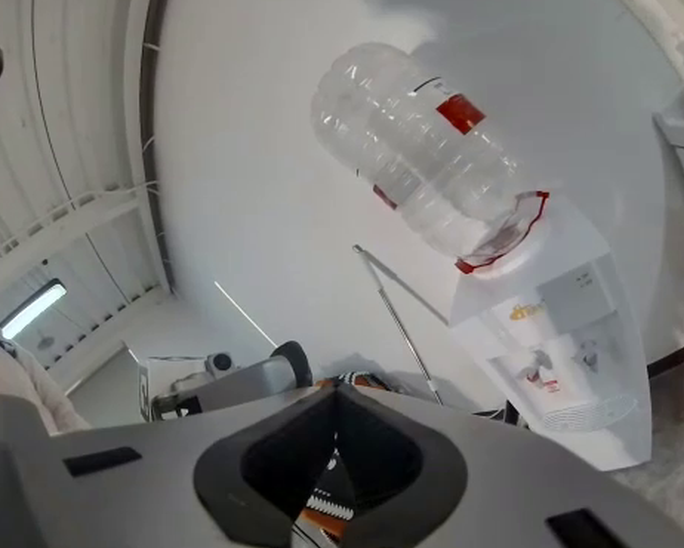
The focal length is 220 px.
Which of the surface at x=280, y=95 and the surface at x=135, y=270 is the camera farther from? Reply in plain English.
When the surface at x=280, y=95 and the surface at x=135, y=270 are compared by camera distance, the farther is the surface at x=135, y=270.
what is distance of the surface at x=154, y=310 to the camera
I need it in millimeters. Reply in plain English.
The range from the camera to the surface at x=154, y=310 is 2687 mm.
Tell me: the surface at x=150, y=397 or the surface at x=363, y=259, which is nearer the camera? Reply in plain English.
Depth-wise, of the surface at x=150, y=397 and the surface at x=363, y=259, the nearer is the surface at x=150, y=397.
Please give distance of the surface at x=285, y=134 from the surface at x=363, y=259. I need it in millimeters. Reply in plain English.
The surface at x=285, y=134 and the surface at x=363, y=259 are 523 mm apart.
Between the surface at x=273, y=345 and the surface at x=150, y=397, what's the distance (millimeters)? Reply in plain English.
The direct distance between the surface at x=273, y=345 and the surface at x=150, y=397 works out to 1816 mm.
